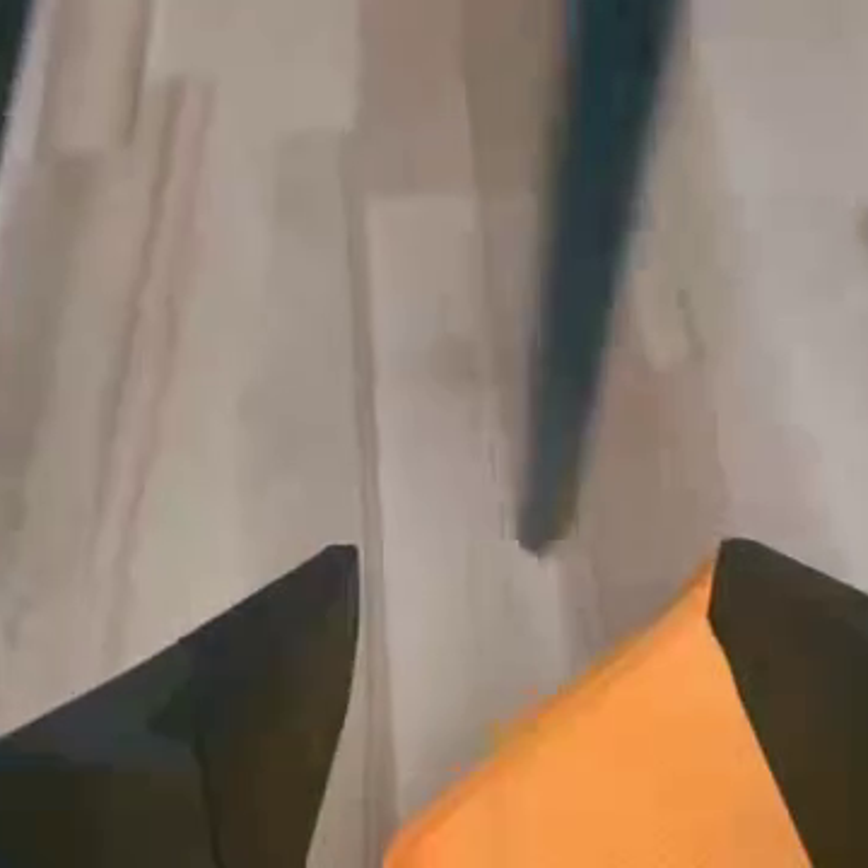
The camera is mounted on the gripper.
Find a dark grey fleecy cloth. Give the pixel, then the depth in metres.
I don't see any dark grey fleecy cloth in this image.
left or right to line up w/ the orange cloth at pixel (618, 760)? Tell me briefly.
right
